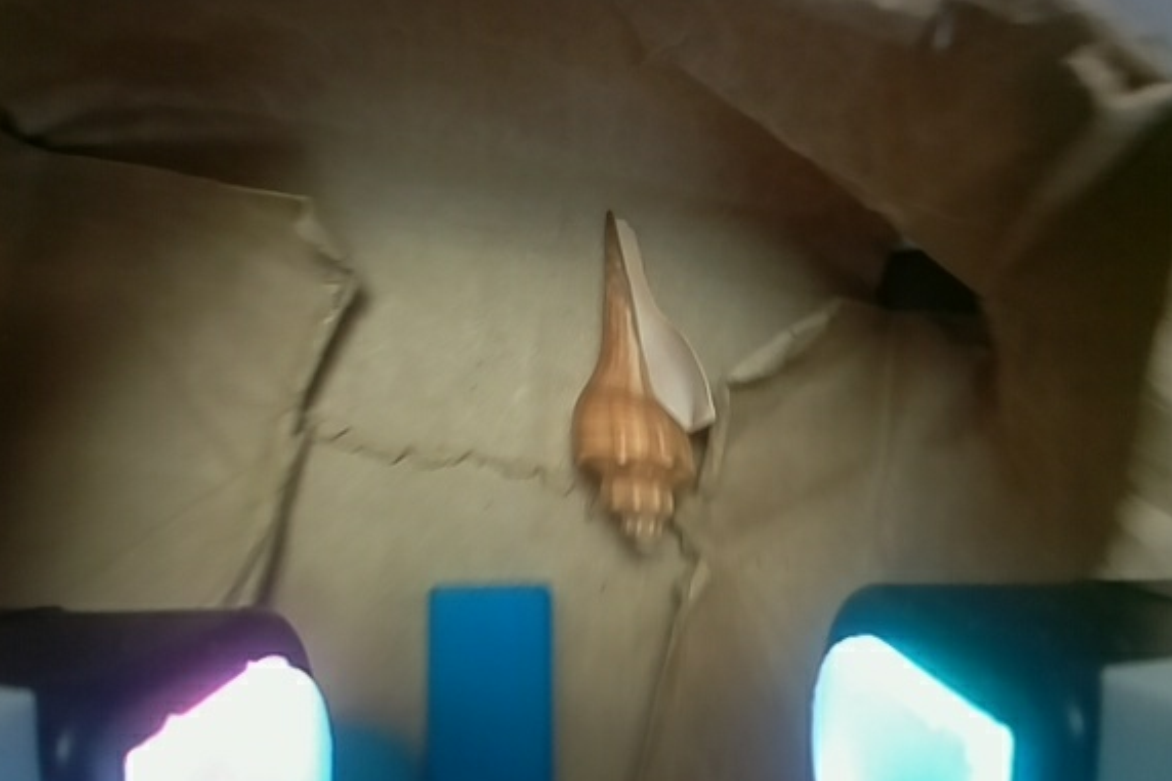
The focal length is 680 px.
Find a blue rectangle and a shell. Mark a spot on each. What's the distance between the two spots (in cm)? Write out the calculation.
Blue rectangle: at (490, 632), depth: about 16.0 cm
Shell: at (628, 441), depth: about 15.1 cm
Difference across the image: about 5.5 cm
Depth difference = 16.0 - 15.1 = 0.9 cm
Distance = sqrt(difference across the image^2 + depth difference^2) = sqrt(5.5^2 + 0.9^2) = 5.6 cm
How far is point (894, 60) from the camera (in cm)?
10.3
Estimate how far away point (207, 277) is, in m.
0.172
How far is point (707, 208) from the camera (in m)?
0.181
